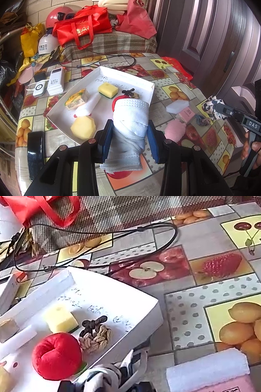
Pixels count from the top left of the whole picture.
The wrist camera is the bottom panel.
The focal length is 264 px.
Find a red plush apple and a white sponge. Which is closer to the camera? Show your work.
Red plush apple: pixel (56, 355), depth ≈ 33.8 cm
White sponge: pixel (208, 371), depth ≈ 25.4 cm
Comparison: 25.4 < 33.8
Closer: white sponge
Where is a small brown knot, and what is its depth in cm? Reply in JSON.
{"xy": [95, 337], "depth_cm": 36.8}
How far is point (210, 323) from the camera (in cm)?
34.7
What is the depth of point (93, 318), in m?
0.44
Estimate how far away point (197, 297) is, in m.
0.40
